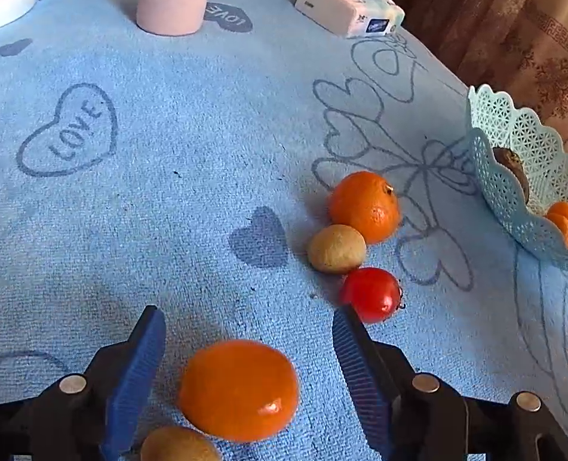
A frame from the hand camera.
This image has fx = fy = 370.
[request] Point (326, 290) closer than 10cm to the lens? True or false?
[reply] false
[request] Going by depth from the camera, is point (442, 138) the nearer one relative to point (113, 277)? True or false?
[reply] false
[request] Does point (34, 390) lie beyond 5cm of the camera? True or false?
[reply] true
